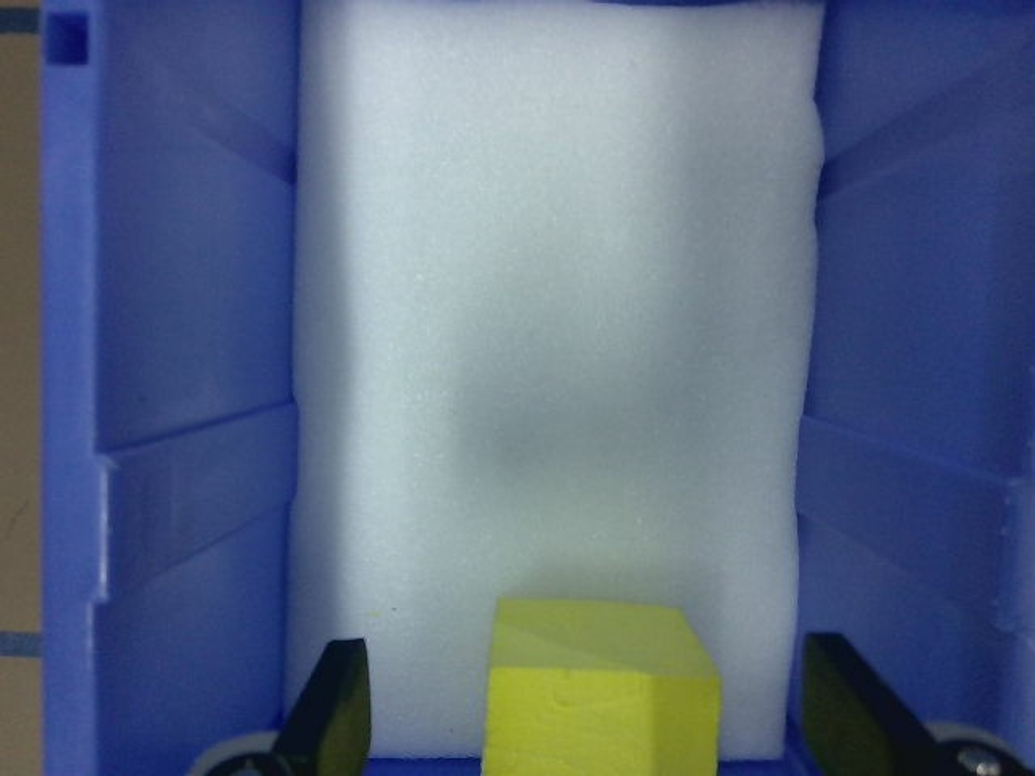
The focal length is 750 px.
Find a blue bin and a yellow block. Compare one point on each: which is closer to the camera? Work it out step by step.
Blue bin: pixel (170, 424), depth ≈ 17.3 cm
Yellow block: pixel (602, 687), depth ≈ 19.4 cm
Comparison: 17.3 < 19.4
Closer: blue bin
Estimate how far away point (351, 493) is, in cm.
25.0
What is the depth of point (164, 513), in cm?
17.0
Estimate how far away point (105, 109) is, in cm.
14.6
